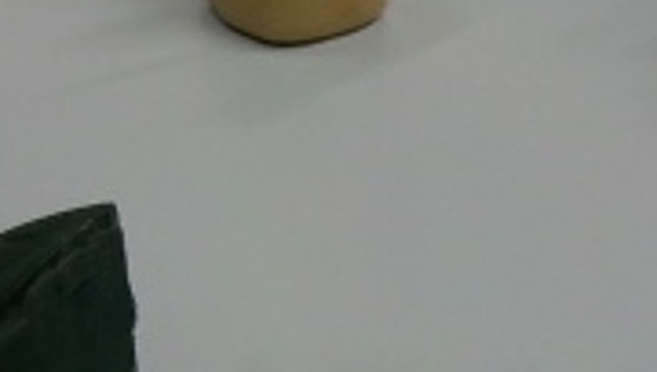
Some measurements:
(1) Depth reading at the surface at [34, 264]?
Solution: Somewhere near 78 mm.
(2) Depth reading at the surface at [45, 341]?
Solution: Somewhere near 75 mm.
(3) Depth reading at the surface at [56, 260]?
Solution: Somewhere near 79 mm.
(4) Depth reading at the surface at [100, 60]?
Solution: Somewhere near 320 mm.
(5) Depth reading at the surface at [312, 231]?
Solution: Somewhere near 245 mm.
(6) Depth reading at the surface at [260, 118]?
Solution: Somewhere near 293 mm.
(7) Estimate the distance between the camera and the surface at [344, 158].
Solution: Approximately 277 mm.
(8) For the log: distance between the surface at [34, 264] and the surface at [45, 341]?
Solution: That's roughly 7 mm.
